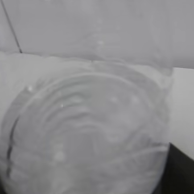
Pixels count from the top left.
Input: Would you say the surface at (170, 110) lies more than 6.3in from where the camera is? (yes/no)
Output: yes
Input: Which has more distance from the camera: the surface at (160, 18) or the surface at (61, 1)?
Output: the surface at (61, 1)
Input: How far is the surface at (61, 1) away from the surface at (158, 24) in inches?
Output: 7.1in
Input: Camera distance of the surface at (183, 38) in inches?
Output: 12.8in
